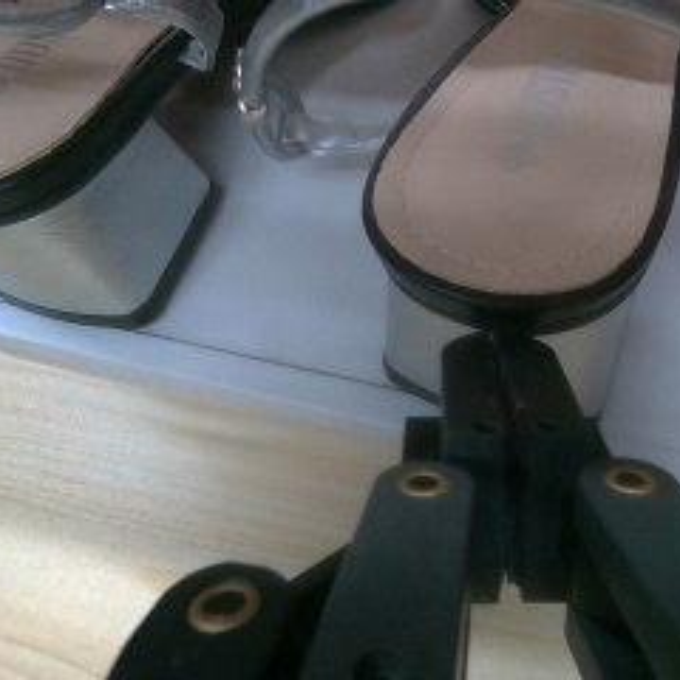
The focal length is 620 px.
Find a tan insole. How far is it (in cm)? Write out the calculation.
Pixel: (517, 185)
Edges: (421, 111), (657, 189)
Size in pixels = √((657 − 421)² + (189 − 111)²) = 249 px
Real size ≈ 4.5 cm
Distance from the camera = focal length × real size ÷ size in pixels = 620 × 4.5 ÷ 249 = 11.2 cm
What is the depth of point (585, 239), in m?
0.098
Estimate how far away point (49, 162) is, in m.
0.121
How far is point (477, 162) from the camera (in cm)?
10.6
